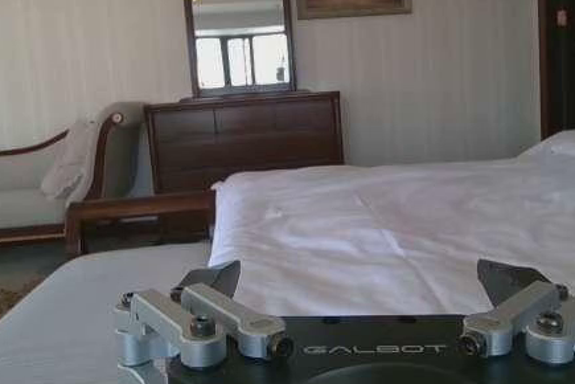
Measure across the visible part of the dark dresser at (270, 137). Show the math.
Real span ≈ 113.5 cm
Opposite edges: (151, 148), (342, 132)
Apparent span = sqrt((342 - 151)^2 + (148 - 132)^2) = 192 px
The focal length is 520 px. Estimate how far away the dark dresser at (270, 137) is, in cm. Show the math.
Depth = focal length * real span / apparent span = 520 * 113.5 / 192 = 307.4 cm
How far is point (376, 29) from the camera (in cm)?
364.8
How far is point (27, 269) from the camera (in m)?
2.869
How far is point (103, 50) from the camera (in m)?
3.424
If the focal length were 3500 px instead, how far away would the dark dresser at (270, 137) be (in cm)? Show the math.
Depth = focal length * real span / apparent span = 3500 * 113.5 / 192 = 2069.0 cm
